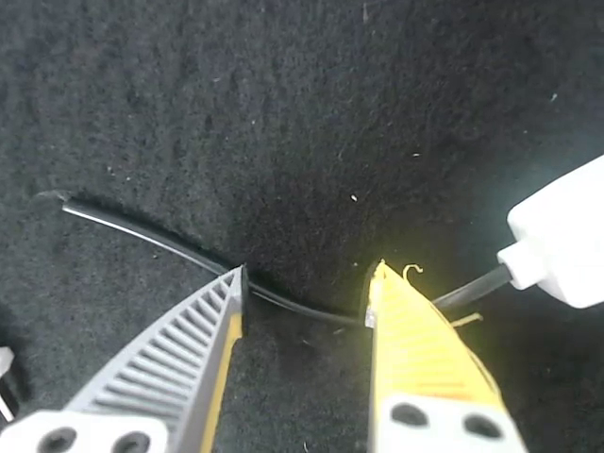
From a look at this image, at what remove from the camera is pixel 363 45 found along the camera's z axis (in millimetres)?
113

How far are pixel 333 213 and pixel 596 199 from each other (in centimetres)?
6.2

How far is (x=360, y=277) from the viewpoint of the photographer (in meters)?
0.13

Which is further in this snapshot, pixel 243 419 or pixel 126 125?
pixel 243 419

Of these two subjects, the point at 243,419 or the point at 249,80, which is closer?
the point at 249,80

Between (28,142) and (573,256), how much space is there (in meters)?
0.14

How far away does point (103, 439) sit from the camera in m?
0.07

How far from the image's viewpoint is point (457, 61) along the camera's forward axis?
11.5 centimetres

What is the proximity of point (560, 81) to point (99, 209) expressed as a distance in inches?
5.15

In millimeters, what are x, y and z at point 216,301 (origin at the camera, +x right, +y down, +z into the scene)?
(-18, 20, 105)

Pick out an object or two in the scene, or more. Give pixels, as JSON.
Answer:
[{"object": "thin black cable", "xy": [152, 237]}]

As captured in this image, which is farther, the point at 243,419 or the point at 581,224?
the point at 243,419

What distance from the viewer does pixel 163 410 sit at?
0.08 m

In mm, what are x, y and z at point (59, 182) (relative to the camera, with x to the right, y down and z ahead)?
(-63, -10, 117)

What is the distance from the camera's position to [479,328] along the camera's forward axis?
0.13 meters

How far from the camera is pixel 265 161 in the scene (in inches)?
4.67

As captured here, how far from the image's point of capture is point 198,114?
115 millimetres

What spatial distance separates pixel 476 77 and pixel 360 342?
0.08 meters
